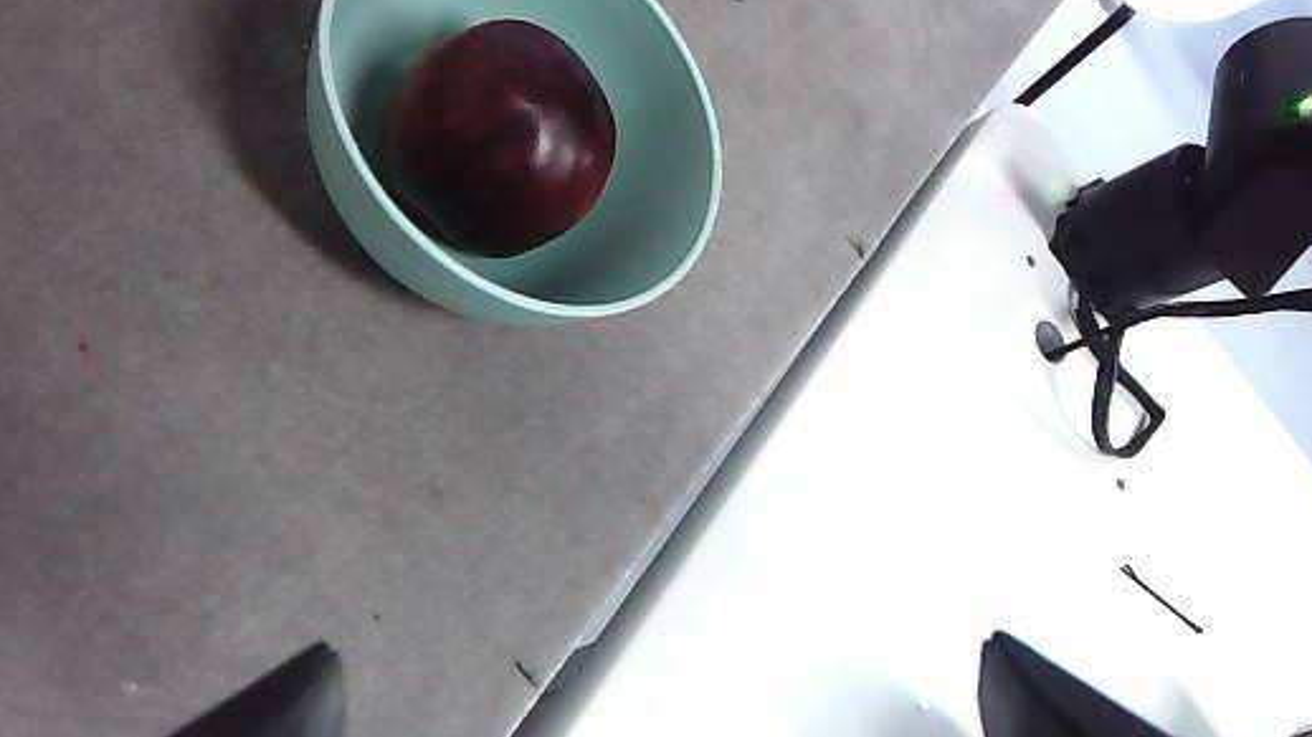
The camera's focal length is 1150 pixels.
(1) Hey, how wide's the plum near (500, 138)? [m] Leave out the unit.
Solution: 0.059
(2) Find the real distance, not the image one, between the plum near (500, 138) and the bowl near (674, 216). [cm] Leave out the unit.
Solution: 6.0
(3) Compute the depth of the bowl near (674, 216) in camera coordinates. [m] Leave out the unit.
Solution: 0.333
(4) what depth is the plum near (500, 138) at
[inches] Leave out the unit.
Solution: 11.7
